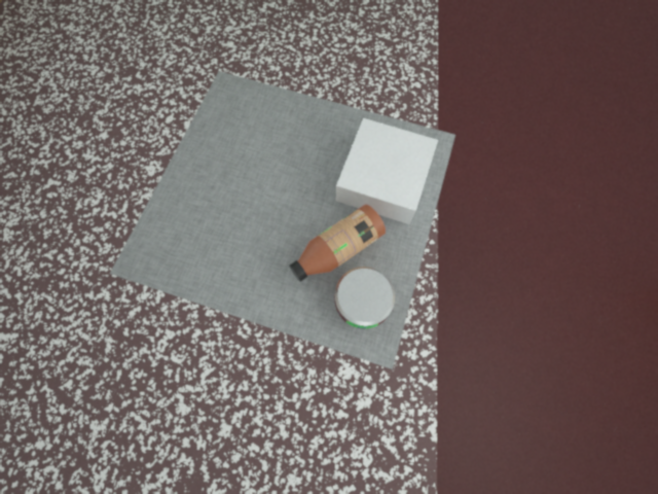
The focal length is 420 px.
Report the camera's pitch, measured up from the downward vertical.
21 degrees
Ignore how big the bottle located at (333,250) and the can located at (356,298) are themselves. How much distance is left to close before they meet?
16 millimeters
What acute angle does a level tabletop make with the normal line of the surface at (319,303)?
90 degrees
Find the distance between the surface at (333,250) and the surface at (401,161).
181 millimeters
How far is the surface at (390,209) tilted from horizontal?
90 degrees
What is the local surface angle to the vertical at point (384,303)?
90 degrees
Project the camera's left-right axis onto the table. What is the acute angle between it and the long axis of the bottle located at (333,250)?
36 degrees
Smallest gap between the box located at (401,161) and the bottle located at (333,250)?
7 millimeters
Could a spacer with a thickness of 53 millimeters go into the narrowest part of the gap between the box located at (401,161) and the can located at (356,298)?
yes
